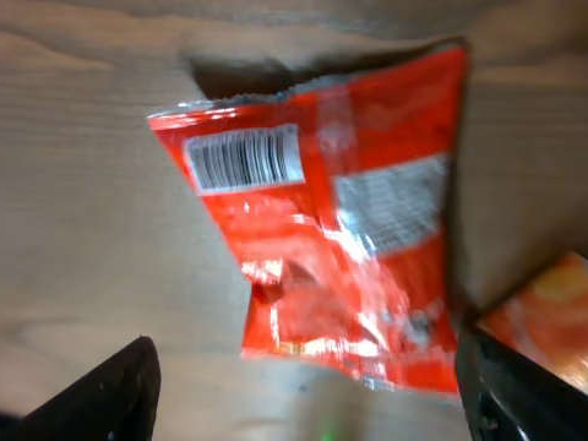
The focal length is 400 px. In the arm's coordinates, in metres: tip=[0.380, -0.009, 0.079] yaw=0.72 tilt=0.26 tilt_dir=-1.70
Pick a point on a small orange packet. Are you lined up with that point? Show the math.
Small orange packet: pixel (565, 322)
Where the gripper would land: (328, 227)
Gap right in the picture ≈ 0.092 m
Gap up in the picture ≈ -0.036 m
Picture right, in the arm's axes = (cos(yaw), sin(yaw)) = (cos(0.72), sin(0.72)) = (0.752, 0.659)
Picture up, in the arm's axes = (-sin(yaw), cos(yaw)) = (-0.659, 0.752)
Move = gap right × picture right + gap up × picture up = 0.092 × (0.752, 0.659) + (-0.036) × (-0.659, 0.752) = (0.093, 0.034) m
New position = tip + move = (0.380, -0.009) + (0.093, 0.034) = (0.473, 0.025) m
Distance to move = √(0.093² + 0.034²) = 0.099 m
Lined up (within 0.02 m)? 0.099 ≥ 0.02, so no
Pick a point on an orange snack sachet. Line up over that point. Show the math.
Orange snack sachet: pixel (315, 161)
Where the gripper would land: (328, 227)
Gap right in the picture ≈ -0.006 m
Gap up in the picture ≈ 0.024 m
Picture right, in the arm's axes = (cos(yaw), sin(yaw)) = (cos(0.72), sin(0.72)) = (0.752, 0.659)
Picture up, in the arm's axes = (-sin(yaw), cos(yaw)) = (-0.659, 0.752)
Move = gap right × picture right + gap up × picture up = -0.006 × (0.752, 0.659) + 0.024 × (-0.659, 0.752) = (-0.020, 0.014) m
New position = tip + move = (0.380, -0.009) + (-0.020, 0.014) = (0.360, 0.005) m
Distance to move = √((-0.020)² + 0.014²) = 0.024 m
Lined up before moving (within 0.02 m)? 0.024 ≥ 0.02, so no
